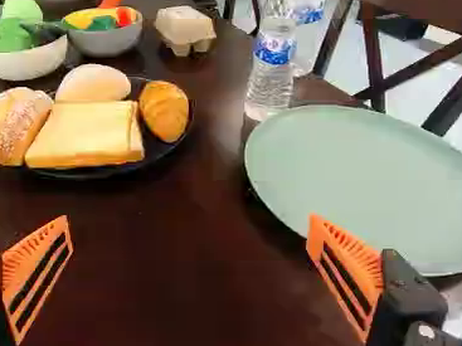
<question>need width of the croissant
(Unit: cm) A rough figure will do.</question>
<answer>8 centimeters</answer>
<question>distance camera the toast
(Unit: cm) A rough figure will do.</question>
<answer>34 centimeters</answer>
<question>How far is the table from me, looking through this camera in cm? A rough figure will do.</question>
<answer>22 centimeters</answer>
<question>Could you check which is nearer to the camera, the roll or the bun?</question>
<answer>the roll</answer>
